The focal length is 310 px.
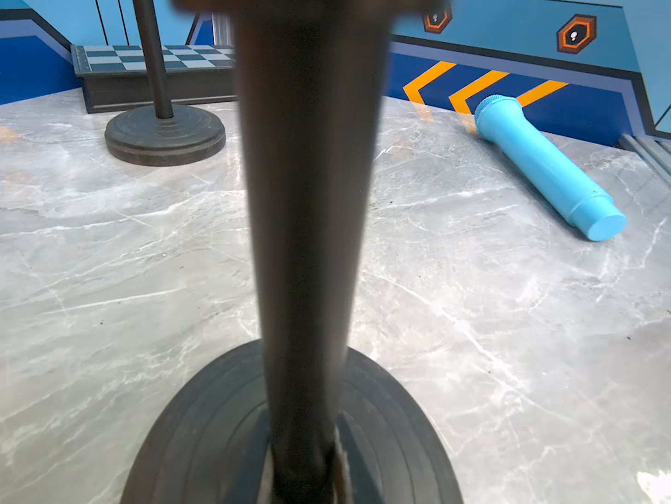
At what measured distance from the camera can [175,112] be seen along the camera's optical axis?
301 mm

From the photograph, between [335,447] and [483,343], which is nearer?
[335,447]

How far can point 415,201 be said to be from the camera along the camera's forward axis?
0.928 feet

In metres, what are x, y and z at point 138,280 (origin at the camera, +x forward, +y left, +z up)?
(0.169, 0.115, -0.015)

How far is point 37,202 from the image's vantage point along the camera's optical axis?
0.203 meters

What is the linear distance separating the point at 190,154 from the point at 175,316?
171 mm

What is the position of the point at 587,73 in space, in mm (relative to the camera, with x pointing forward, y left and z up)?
(500, -372, 249)

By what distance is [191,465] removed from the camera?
99mm

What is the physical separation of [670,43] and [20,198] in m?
0.756

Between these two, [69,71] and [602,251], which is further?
[69,71]

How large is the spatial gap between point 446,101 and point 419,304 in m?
0.507

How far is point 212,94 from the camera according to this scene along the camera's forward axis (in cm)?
39.8

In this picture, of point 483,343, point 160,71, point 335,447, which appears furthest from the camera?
point 160,71

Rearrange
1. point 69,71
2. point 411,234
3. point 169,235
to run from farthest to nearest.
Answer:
point 69,71 > point 411,234 > point 169,235

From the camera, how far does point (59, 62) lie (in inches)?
15.02

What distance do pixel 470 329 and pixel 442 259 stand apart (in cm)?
5.7

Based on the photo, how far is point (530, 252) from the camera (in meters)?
0.251

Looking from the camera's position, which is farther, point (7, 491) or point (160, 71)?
point (160, 71)

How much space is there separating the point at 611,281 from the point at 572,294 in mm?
42

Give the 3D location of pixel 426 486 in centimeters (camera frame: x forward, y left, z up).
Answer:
(10.4, -2.9, -7.1)

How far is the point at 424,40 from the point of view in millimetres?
547

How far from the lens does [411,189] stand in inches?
11.70

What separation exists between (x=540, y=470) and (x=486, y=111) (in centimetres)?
37.5
